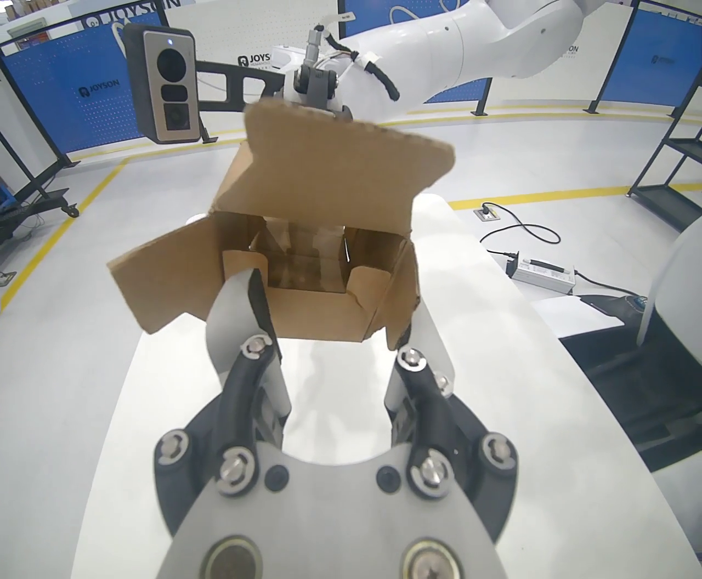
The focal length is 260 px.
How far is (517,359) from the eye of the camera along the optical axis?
1.124ft

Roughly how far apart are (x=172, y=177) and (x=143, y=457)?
2481mm

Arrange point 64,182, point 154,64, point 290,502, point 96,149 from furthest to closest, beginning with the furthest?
point 96,149 → point 64,182 → point 154,64 → point 290,502

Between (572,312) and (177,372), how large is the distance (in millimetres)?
917

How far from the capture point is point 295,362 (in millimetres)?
346

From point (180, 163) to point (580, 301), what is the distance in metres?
2.946

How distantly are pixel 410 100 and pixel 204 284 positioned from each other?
1.056 feet

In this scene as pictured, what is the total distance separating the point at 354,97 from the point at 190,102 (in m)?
0.148

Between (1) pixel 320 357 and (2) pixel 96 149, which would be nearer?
(1) pixel 320 357

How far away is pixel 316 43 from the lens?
206 millimetres

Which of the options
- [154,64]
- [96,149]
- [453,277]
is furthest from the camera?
[96,149]

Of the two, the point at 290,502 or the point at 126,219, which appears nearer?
the point at 290,502

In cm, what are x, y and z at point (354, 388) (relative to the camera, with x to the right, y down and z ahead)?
(2.3, 11.6, 32.1)

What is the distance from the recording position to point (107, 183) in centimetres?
218.3

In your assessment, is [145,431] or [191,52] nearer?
[191,52]

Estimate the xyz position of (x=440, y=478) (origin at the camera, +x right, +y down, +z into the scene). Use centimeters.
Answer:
(2.3, 4.0, 5.5)

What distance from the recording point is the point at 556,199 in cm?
164.0

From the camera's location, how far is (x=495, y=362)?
1.115ft

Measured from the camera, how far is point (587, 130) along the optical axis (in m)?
2.304

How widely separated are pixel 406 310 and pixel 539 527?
11.45 inches

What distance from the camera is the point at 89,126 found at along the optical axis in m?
2.378

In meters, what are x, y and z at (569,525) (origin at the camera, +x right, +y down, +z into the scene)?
(0.221, 0.219, 0.220)

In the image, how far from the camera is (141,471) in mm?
263
